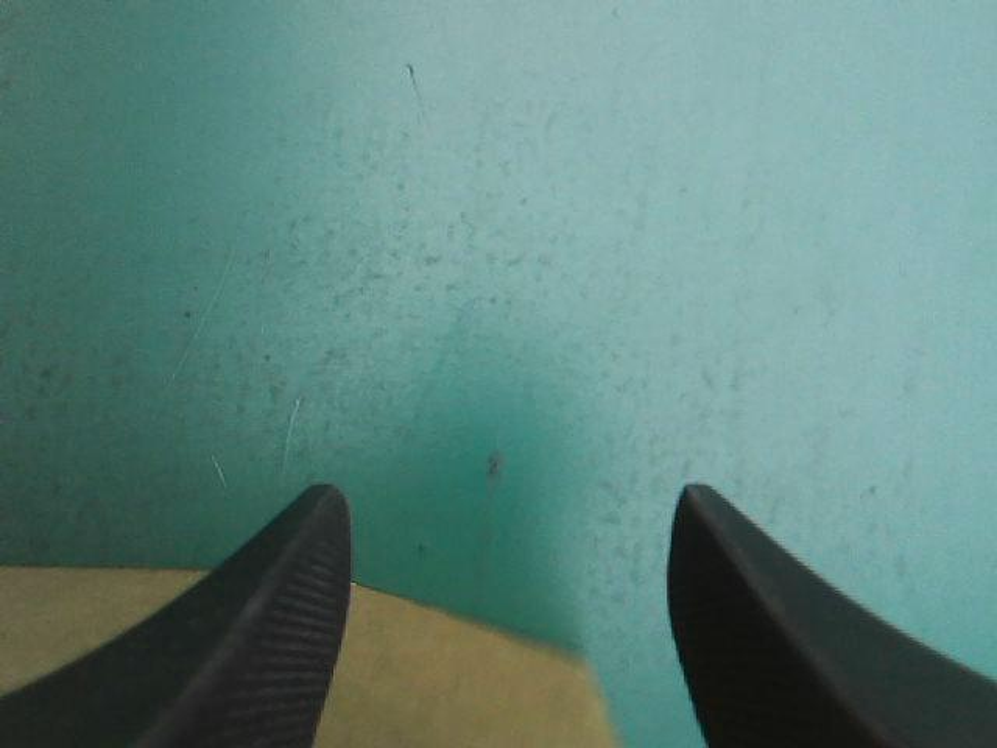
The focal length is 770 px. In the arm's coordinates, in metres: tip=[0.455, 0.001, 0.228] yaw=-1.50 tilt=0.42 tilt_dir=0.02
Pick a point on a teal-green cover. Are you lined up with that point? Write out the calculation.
Teal-green cover: at (514, 234)
Going straight down, the gripper lands at: (489, 453)
Offset right in the image: about 0.008 m
Offset up in the image: about 0.078 m
Image right, in the arm's axes = (cos(yaw), sin(yaw)) = (cos(-1.50), sin(-1.50)) = (0.071, -0.997)
Image up, in the arm's axes = (-sin(yaw), cos(yaw)) = (0.997, 0.071)
Move = offset right * image right + offset up * image up = 0.008 * (0.071, -0.997) + 0.078 * (0.997, 0.071) = (0.078, -0.002) m
Target = tip + move = (0.455, 0.001) + (0.078, -0.002) = (0.533, -0.001) m
Length of the move = sqrt(0.078^2 + (-0.002)^2) = 0.078 m
Lined up (within 0.02 m)? 0.078 >= 0.02, so no
